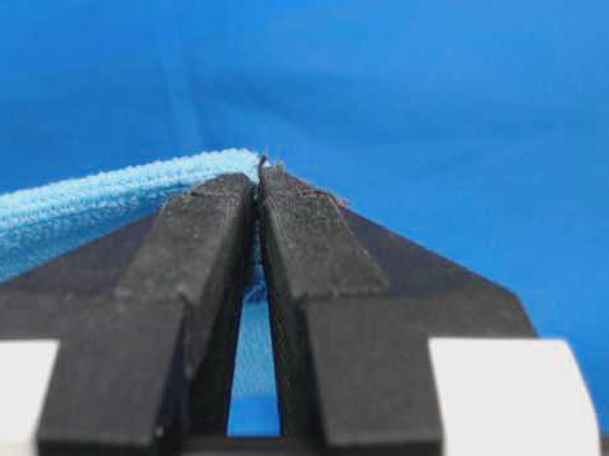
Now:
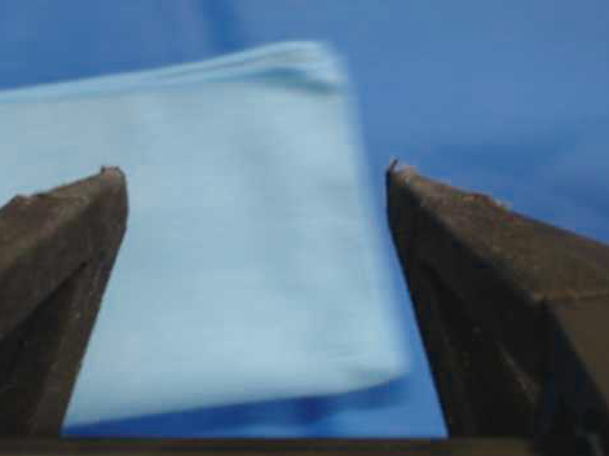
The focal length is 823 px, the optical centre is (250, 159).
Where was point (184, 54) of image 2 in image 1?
hidden
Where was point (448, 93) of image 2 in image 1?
hidden
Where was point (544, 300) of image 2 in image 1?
on the gripper
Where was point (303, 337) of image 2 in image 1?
out of view
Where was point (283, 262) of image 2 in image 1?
out of view
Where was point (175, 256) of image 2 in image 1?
out of view
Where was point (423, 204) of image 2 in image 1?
on the gripper
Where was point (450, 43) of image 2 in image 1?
[425, 203]
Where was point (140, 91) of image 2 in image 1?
hidden
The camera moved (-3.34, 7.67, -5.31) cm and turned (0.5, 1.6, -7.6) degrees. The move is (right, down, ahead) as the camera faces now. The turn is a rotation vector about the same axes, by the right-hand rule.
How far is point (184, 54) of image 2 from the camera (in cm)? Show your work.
In image 1: hidden, so can't triangulate
Estimated depth ~ 35.4 cm
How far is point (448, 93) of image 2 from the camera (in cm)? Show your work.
In image 1: hidden, so can't triangulate
Estimated depth ~ 34.3 cm
